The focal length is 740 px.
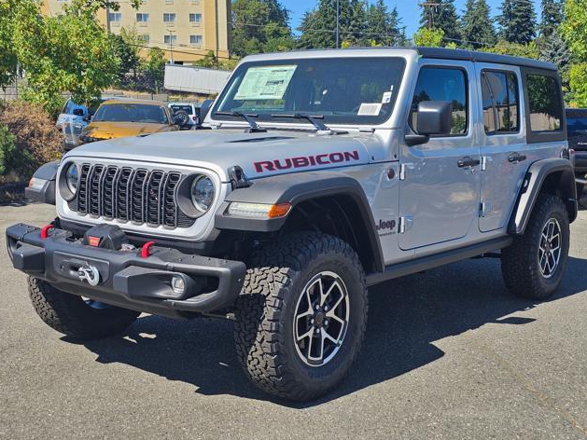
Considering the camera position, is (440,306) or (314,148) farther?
(440,306)

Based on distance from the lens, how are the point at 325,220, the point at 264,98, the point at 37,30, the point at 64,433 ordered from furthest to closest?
1. the point at 37,30
2. the point at 264,98
3. the point at 325,220
4. the point at 64,433

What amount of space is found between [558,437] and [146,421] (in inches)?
86.2

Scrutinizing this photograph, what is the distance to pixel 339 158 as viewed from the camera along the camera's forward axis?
178 inches

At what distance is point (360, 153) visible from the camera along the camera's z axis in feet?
15.2

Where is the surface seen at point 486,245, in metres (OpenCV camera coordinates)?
(1.54, 0.20, 5.93)

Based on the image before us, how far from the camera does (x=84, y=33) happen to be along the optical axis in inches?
608

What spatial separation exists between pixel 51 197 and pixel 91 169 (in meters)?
0.47

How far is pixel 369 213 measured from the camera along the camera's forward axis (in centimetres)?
452

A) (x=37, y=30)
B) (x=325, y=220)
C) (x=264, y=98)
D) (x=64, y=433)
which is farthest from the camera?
(x=37, y=30)

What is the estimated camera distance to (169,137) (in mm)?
4800

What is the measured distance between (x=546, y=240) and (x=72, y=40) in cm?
1156

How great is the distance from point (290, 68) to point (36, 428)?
3137 mm

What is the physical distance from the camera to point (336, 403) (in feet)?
14.1

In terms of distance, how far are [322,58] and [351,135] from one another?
0.90m

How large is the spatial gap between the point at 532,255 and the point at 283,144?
3.01m

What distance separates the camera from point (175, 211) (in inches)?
159

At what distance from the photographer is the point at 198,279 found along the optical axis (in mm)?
3832

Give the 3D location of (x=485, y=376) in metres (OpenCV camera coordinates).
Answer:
(1.23, 1.00, 4.77)

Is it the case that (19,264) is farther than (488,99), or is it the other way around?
(488,99)

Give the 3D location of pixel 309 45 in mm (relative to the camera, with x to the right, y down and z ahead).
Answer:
(1618, -17846, 75916)

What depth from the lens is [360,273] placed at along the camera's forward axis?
446cm
